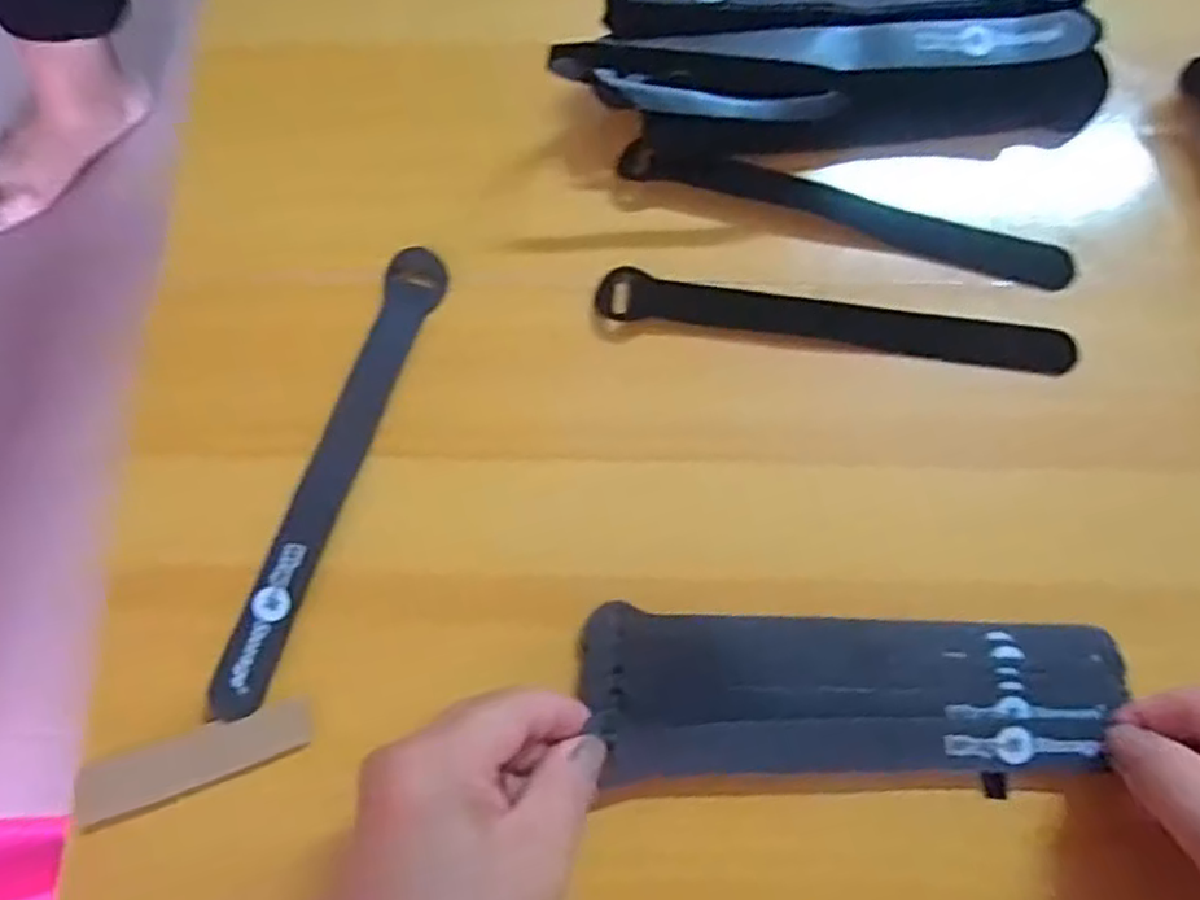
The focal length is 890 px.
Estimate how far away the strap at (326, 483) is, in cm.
35.4
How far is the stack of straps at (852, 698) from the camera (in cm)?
33.3
